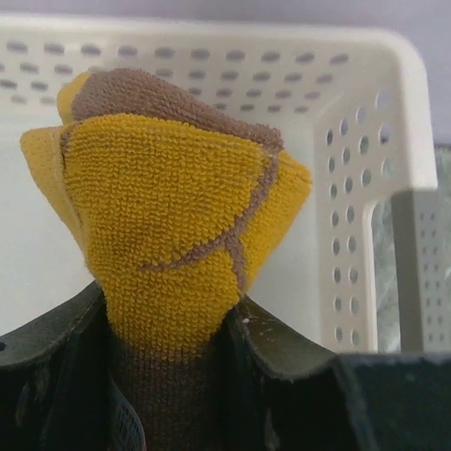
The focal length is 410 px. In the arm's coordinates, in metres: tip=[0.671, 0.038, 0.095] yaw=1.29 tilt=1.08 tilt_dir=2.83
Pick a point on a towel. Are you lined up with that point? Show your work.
Towel: pixel (171, 182)
Going straight down, the gripper lands at: (169, 275)
Error right in the picture ~ -0.001 m
Error up in the picture ~ 0.016 m
Picture right, in the arm's axes = (cos(yaw), sin(yaw)) = (cos(1.29), sin(1.29)) = (0.277, 0.961)
Picture up, in the arm's axes = (-sin(yaw), cos(yaw)) = (-0.961, 0.277)
Move = error right * picture right + error up * picture up = -0.001 * (0.277, 0.961) + 0.016 * (-0.961, 0.277) = (-0.016, 0.003) m
Goal = tip + move = (0.671, 0.038) + (-0.016, 0.003) = (0.655, 0.041) m
Length of the move = sqrt((-0.016)**2 + 0.003**2) = 0.016 m
Lined up (within 0.02 m)? 0.016 < 0.02, so yes
